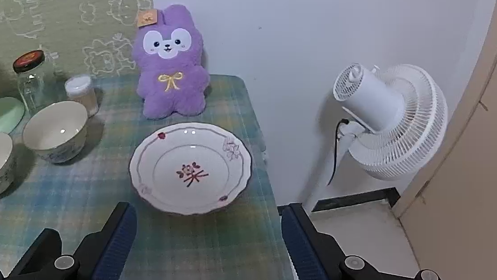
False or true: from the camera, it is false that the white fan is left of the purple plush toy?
True.

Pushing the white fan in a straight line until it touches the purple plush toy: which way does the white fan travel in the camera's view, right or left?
Left.

